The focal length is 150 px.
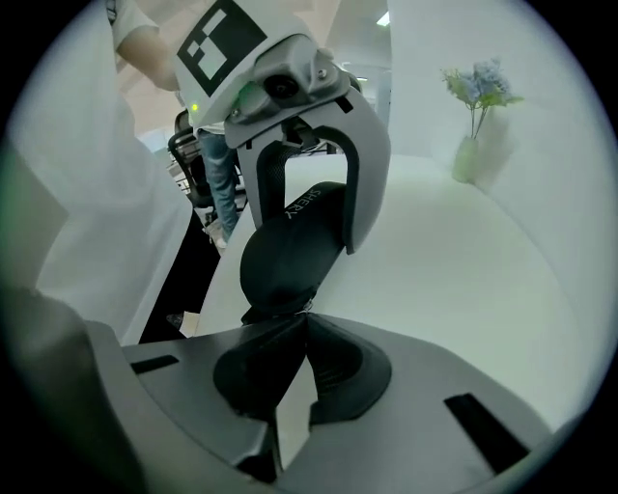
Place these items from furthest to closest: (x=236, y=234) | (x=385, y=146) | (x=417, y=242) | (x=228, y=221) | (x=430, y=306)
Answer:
(x=228, y=221), (x=236, y=234), (x=417, y=242), (x=430, y=306), (x=385, y=146)

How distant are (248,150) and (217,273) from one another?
0.137 meters

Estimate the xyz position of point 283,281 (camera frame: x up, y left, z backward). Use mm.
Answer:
(-28, 18, -104)

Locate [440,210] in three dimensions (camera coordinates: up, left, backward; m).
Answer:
(0.057, -0.229, -0.199)

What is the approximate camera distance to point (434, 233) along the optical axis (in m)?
0.166

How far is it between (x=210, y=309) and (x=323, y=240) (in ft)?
0.432

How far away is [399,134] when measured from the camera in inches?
22.57

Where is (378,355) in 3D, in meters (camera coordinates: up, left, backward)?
(-0.036, -0.022, -0.037)

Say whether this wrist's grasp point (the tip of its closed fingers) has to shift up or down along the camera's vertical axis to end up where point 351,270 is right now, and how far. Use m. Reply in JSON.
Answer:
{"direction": "up", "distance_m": 0.025}

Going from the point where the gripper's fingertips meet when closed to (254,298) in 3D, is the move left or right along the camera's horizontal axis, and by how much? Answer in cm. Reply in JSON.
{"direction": "left", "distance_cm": 2.9}

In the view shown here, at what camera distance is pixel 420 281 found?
0.126 metres

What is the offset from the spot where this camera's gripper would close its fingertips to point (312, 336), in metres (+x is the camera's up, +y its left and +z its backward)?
(-0.001, -0.009, 0.030)

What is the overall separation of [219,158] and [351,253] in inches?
38.04

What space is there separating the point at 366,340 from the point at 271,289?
0.232 ft

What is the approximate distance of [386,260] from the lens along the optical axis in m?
0.148

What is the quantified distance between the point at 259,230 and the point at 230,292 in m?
0.082

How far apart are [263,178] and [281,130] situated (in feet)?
0.146

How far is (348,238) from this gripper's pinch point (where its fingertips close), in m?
0.071

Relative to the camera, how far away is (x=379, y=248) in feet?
0.528

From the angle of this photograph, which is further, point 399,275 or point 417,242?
point 417,242

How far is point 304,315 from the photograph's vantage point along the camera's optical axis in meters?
0.091

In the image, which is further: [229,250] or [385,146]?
[229,250]

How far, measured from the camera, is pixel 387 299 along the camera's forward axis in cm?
12.0

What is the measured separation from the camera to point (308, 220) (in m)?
0.120

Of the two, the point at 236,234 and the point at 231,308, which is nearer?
the point at 231,308

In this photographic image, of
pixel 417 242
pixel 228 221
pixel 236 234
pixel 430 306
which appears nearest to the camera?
pixel 430 306

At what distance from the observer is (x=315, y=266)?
0.374 feet
